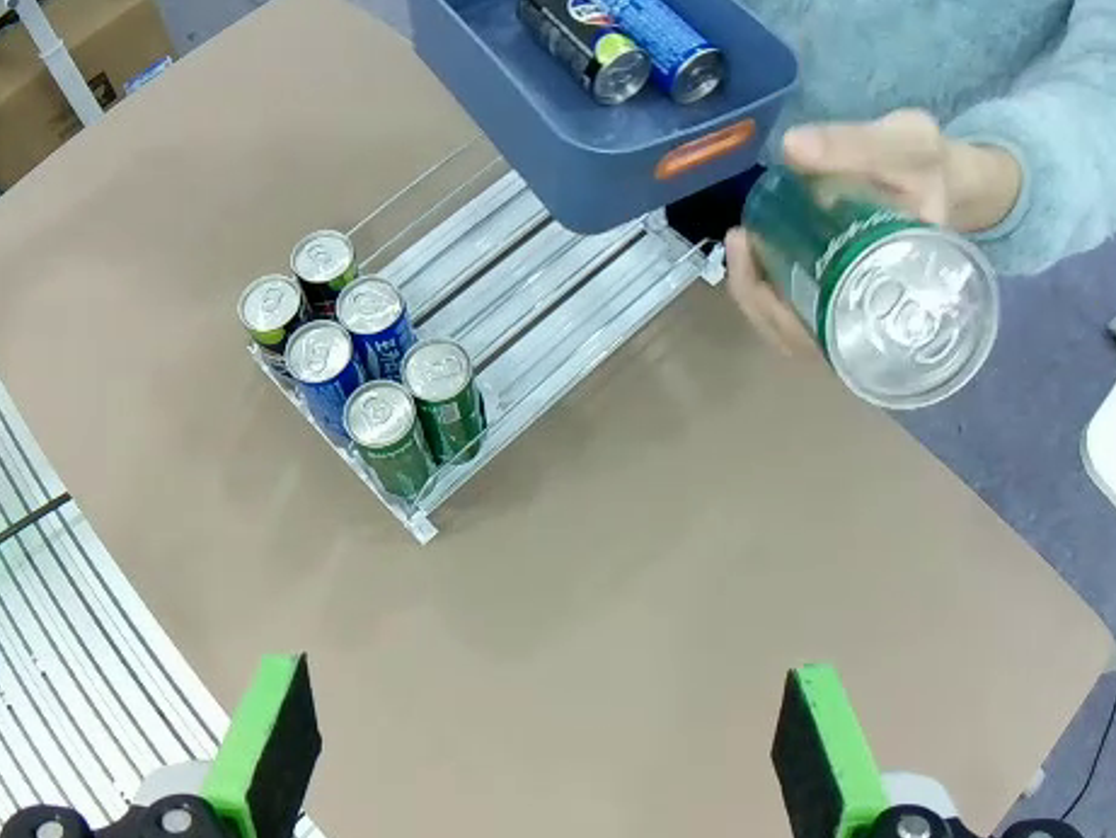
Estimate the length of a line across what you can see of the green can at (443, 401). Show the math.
Actual span ≈ 4.6 cm
Endpoints: (419, 409), (478, 390)
Span in pixels = √((478 - 419)² + (409 - 390)²) = 62 px
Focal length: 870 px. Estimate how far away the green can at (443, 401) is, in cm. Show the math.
Depth = focal length · actual span / span in pixels = 870 · 4.6 / 62 = 64.5 cm
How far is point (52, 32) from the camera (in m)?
1.605
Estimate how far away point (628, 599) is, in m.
0.691
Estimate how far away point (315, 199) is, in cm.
85.5
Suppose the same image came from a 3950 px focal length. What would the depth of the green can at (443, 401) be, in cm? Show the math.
Depth = focal length · actual span / span in pixels = 3950 · 4.6 / 62 = 293.1 cm
